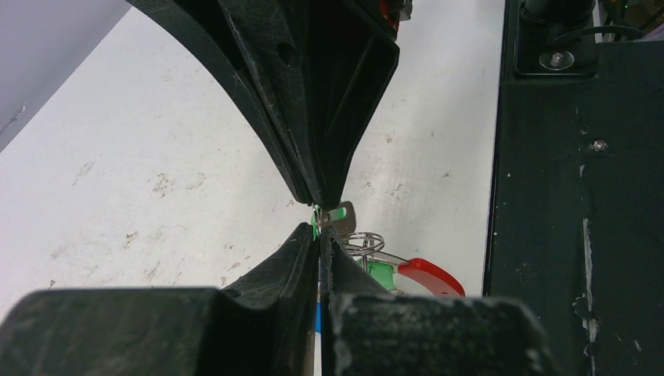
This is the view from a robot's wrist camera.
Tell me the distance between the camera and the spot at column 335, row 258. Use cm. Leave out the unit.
10.1

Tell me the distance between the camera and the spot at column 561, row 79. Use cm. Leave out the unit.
32.7

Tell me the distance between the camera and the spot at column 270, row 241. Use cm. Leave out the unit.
31.8

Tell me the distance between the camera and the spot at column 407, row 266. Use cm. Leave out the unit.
17.2

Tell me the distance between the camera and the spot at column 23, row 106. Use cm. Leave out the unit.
58.4

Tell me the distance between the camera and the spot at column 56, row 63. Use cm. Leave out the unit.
61.9

